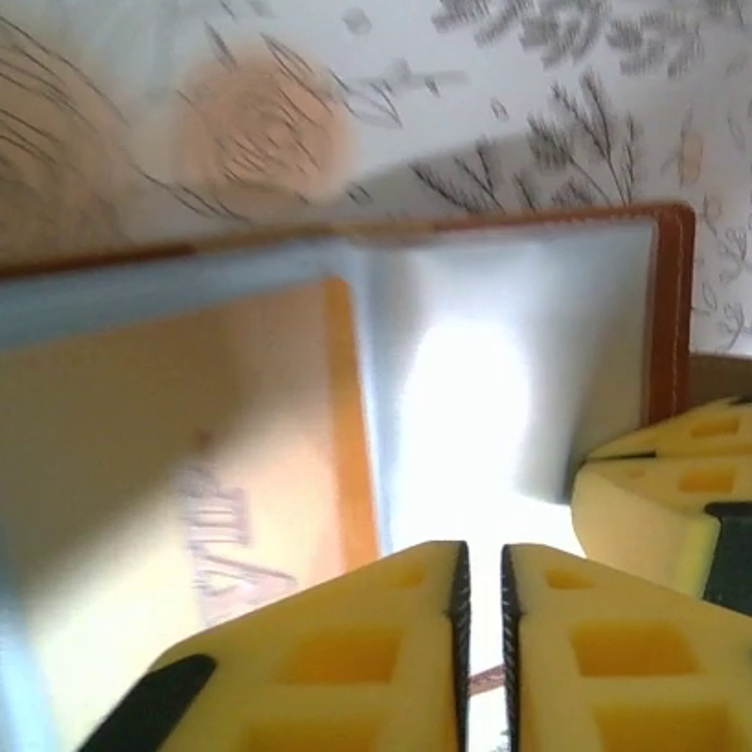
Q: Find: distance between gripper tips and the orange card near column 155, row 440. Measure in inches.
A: It's 2.0 inches.
